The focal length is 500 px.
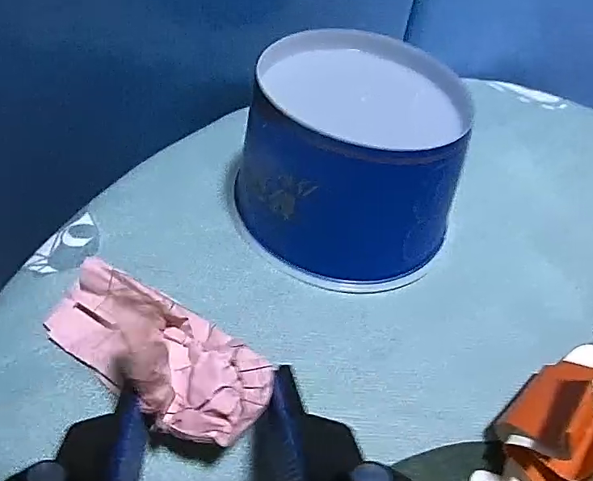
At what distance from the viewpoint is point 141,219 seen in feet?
0.554

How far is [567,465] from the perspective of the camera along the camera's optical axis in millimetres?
114

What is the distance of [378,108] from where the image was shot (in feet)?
0.460

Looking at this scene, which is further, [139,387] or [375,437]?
[375,437]

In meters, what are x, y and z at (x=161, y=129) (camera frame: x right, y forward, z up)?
(-0.064, 0.232, 0.055)

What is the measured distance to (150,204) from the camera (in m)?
0.174

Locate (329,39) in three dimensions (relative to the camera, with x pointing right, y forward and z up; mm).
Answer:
(13, 164, 69)

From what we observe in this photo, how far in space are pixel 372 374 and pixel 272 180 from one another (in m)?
0.065

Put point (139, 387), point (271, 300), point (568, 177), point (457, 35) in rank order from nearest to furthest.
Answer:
point (139, 387)
point (271, 300)
point (568, 177)
point (457, 35)

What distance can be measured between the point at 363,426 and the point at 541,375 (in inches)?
2.18

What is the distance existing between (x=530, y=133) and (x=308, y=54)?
14.9cm

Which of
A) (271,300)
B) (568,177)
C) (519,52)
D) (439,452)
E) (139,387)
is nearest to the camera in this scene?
(139,387)

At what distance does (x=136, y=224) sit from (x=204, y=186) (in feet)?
0.098

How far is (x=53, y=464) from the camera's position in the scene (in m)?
0.071

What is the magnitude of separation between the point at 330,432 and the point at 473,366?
0.076 m

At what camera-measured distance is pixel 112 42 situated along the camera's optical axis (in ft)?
0.609

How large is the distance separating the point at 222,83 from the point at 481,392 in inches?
6.81

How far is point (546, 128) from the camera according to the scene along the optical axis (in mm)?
250

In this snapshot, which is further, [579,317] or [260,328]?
[579,317]

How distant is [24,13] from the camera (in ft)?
0.517

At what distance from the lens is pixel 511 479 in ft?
0.416

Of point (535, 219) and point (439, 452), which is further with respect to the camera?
point (535, 219)

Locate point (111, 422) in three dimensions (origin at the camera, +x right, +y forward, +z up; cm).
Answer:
(-3.5, 8.8, -3.6)
